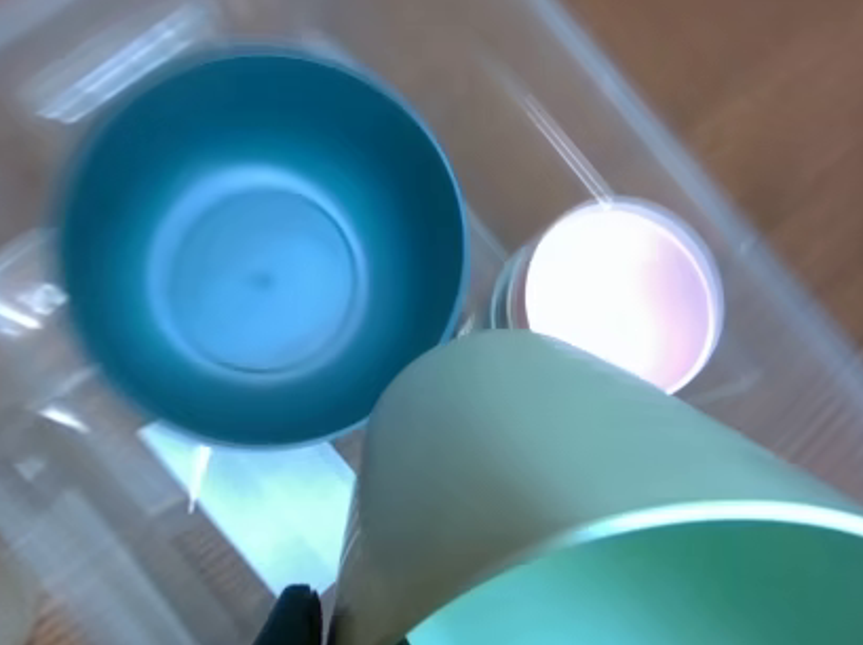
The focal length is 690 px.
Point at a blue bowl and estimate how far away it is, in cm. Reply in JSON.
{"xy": [262, 224], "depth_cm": 34.4}
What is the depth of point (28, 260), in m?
0.360
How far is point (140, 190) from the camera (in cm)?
31.1
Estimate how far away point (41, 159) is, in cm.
29.8
